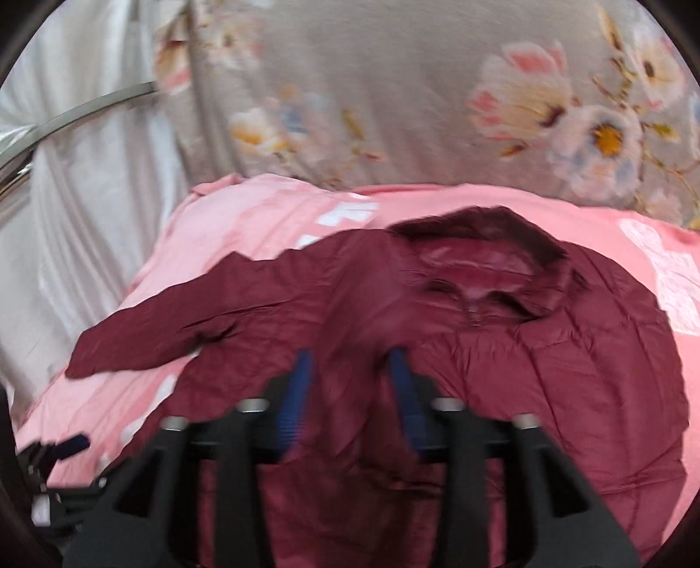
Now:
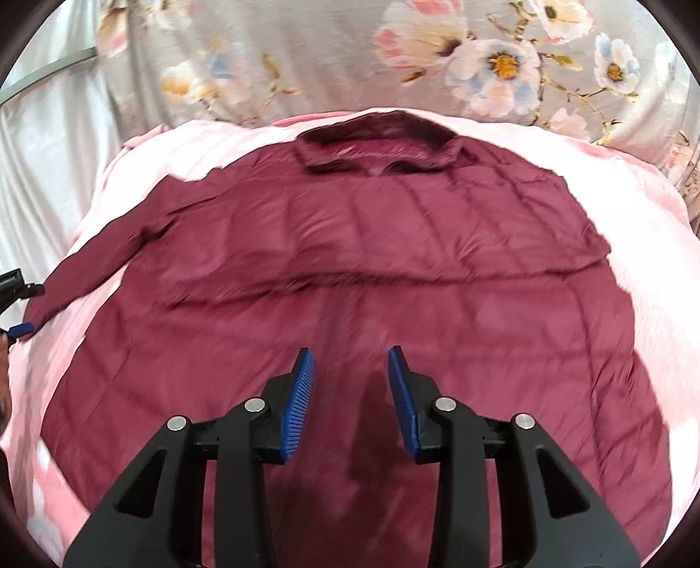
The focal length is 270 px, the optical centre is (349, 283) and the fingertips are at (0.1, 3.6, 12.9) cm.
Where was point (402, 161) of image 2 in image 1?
[507, 294]
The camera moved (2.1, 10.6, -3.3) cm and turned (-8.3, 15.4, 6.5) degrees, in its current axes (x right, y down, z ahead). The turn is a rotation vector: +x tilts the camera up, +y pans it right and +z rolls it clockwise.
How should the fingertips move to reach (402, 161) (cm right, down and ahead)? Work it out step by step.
Same point in image 1: (507, 294)
Lens distortion: too large to triangulate
Depth by eye ≈ 30.6 cm
Right of the camera ≈ 6.5 cm
Down from the camera ≈ -15.2 cm
Offset = (right, down, depth) − fingertips = (6.5, -15.2, 30.6) − (0.1, 3.6, 12.9) = (6.4, -18.8, 17.7) cm
Between the fingers? no
